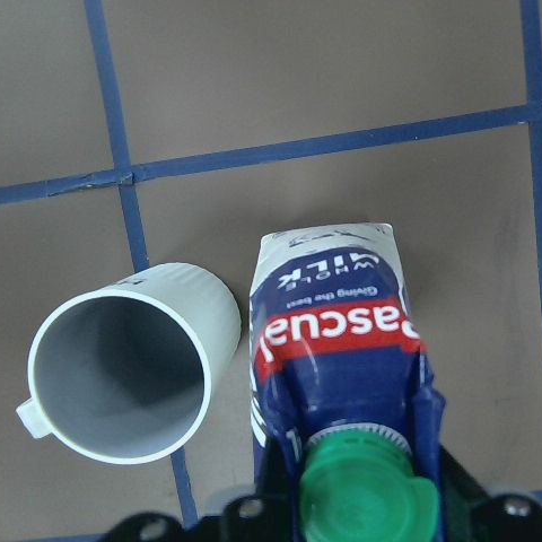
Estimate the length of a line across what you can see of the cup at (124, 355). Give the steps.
True span ≈ 8.0 cm
Edges: (42, 325), (215, 388)
Apparent span = √((215 - 42)² + (388 - 325)²) = 184 px
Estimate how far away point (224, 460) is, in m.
0.344
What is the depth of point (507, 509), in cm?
10.9
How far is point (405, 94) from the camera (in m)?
0.298
